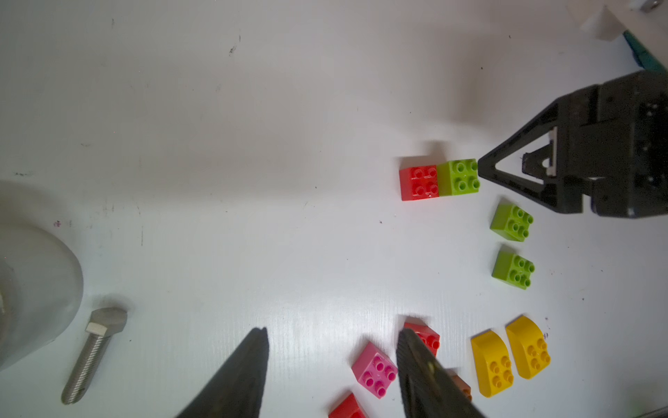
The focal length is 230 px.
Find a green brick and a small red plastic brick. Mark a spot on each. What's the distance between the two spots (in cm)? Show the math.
Green brick: at (458, 173), depth ~ 23.0 cm
Small red plastic brick: at (418, 179), depth ~ 24.0 cm
Difference across the image ~ 3.5 cm
Depth difference = 24.0 - 23.0 = 1.0 cm
Straight-line distance = sqrt(difference across the image**2 + depth difference**2) = sqrt(3.5**2 + 1.0**2) = 3.6 cm
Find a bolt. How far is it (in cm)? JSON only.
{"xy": [108, 319], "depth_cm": 17.7}
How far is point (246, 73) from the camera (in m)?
0.217
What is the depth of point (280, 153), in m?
0.224
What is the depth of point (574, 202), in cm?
15.6
